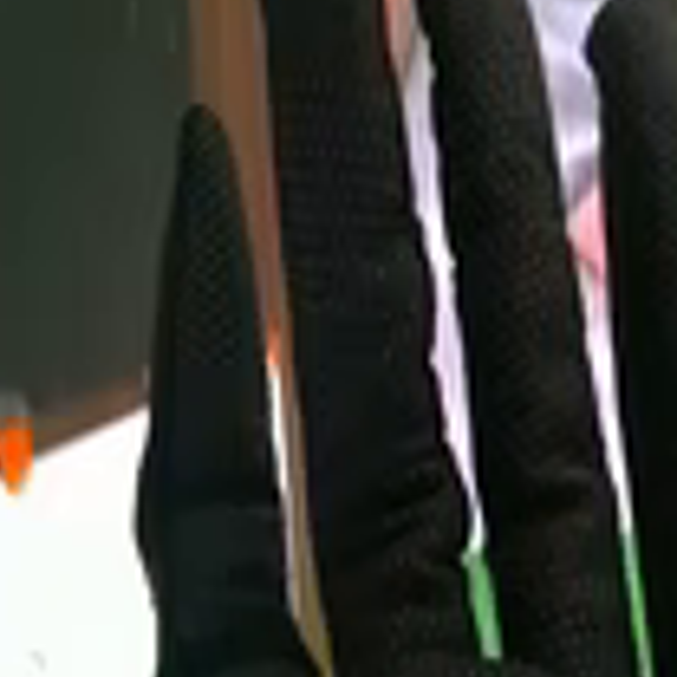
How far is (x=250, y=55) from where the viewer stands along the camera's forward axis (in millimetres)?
408

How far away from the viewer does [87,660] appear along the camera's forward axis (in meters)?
0.268

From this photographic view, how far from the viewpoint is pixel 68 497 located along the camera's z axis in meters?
0.264

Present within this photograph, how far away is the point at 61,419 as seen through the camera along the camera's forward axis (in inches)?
10.38

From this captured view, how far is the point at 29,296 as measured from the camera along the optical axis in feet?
0.831

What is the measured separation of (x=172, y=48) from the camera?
1.103ft

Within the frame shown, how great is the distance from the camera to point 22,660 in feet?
0.795

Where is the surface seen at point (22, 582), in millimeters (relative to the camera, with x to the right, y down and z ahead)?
(-92, 41, 244)

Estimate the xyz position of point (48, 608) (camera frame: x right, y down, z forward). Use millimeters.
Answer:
(-88, 48, 253)

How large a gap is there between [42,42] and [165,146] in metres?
0.070

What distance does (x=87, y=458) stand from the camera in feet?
0.899

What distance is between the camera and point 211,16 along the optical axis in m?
0.369

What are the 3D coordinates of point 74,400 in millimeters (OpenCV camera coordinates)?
(-86, 12, 270)
